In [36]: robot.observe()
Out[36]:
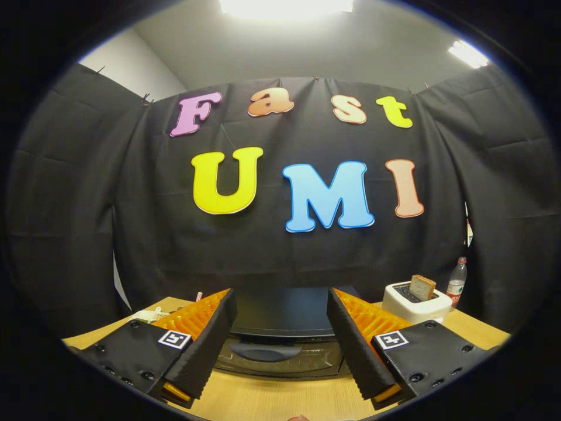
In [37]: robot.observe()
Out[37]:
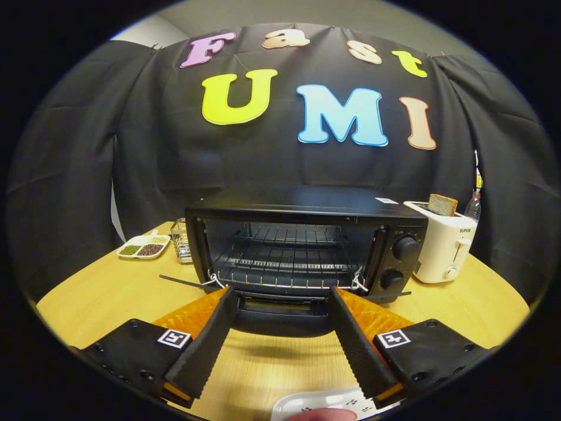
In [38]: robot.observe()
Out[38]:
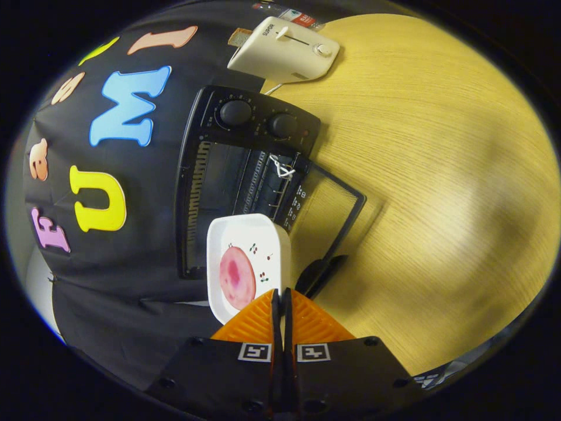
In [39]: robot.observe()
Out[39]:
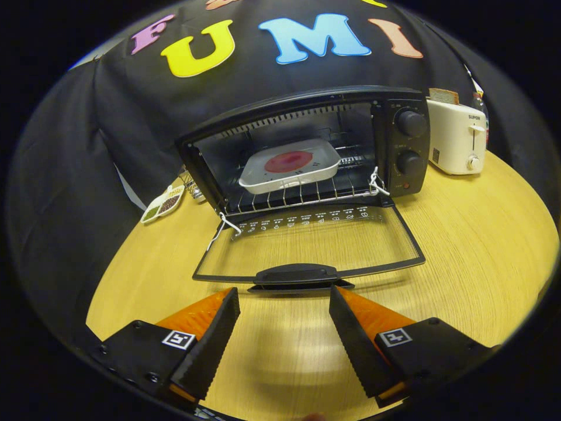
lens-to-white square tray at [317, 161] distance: 26.1 centimetres
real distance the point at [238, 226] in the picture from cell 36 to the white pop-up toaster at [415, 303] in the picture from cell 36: 62.2 centimetres
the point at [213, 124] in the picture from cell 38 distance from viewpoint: 18.6 centimetres
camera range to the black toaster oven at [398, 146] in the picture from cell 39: 18.6 centimetres
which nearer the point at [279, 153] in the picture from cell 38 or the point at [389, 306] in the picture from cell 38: the point at [389, 306] in the picture from cell 38
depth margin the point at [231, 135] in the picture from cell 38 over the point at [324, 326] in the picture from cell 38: 11.7 centimetres
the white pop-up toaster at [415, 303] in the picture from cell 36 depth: 27.7 centimetres
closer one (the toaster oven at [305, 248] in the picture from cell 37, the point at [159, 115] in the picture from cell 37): the toaster oven at [305, 248] in the picture from cell 37
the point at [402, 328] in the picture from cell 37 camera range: 5.9 centimetres
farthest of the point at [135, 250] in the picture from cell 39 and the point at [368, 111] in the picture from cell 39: the point at [135, 250] in the picture from cell 39
